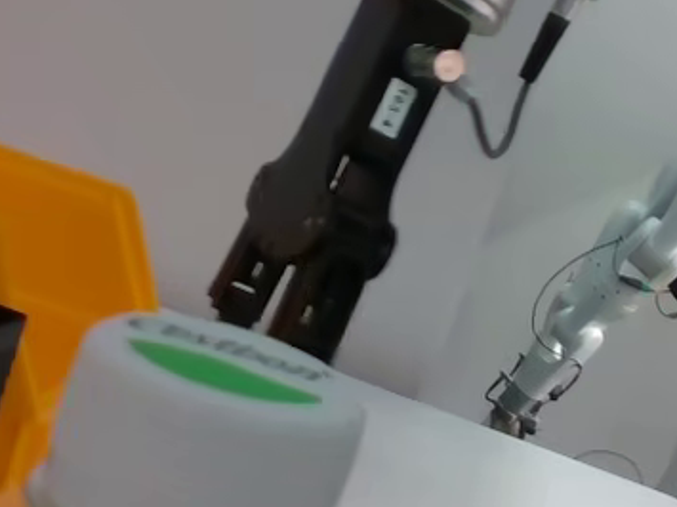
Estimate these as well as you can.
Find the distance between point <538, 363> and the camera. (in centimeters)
around 200.2 cm
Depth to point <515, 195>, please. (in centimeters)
around 273.2 cm
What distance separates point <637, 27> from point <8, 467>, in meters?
around 2.428 m
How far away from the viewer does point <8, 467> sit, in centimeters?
around 42.2 cm
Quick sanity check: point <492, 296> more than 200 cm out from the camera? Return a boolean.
true
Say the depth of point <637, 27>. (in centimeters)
around 263.5 cm
